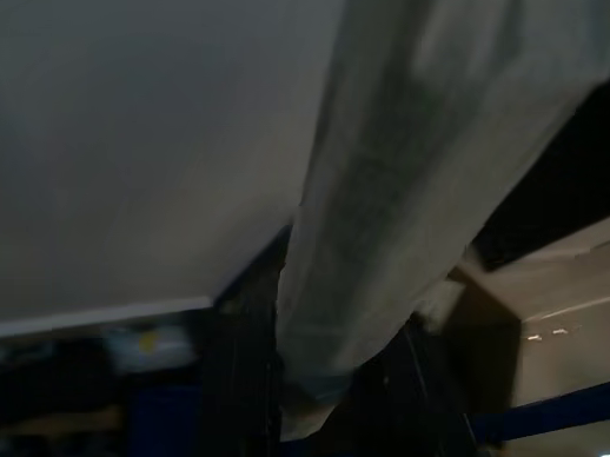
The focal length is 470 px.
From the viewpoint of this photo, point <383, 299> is 6.1 cm away.
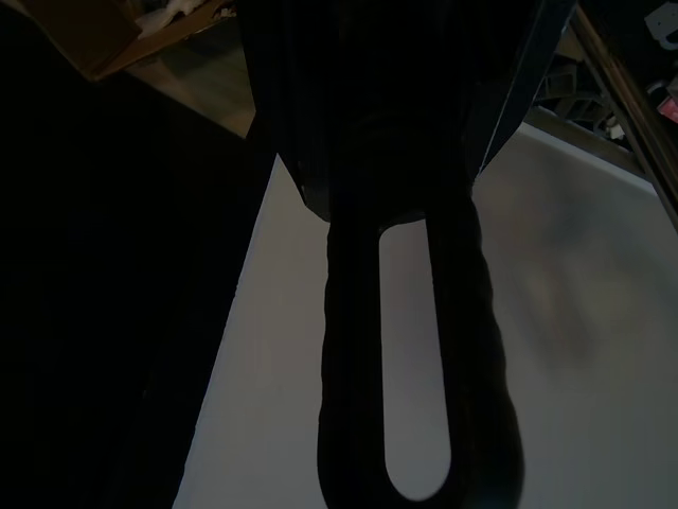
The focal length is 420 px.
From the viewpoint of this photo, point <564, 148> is 64.0 cm away.
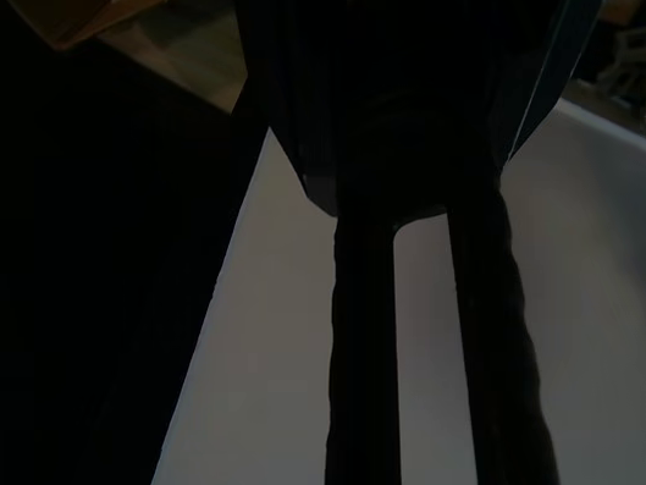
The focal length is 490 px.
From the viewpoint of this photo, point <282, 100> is 6.9 cm away.
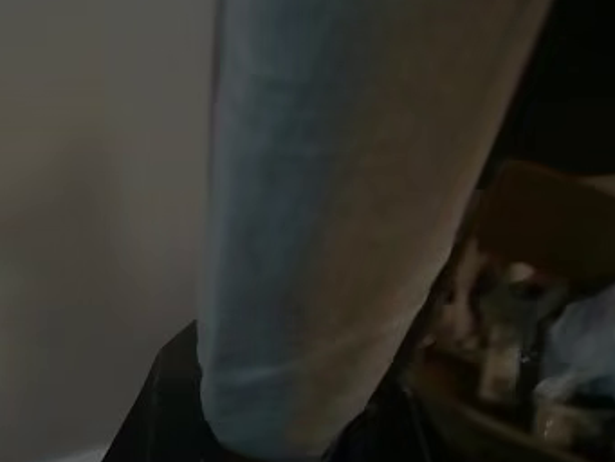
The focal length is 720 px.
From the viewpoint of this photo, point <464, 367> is 76.3 cm away.
